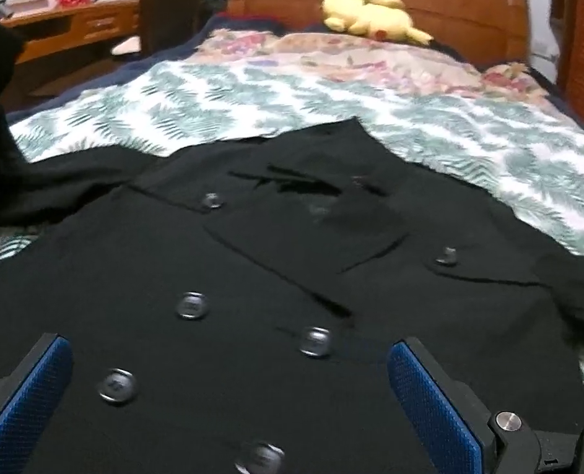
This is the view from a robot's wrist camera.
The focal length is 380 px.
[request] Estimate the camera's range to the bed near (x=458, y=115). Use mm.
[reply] 713
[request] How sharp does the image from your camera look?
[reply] The image is somewhat soft and lacks fine detail.
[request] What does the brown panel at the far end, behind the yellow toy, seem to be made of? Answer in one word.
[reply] Wood
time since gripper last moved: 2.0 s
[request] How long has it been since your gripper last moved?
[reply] 2.0 seconds
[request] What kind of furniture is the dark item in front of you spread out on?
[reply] A bed
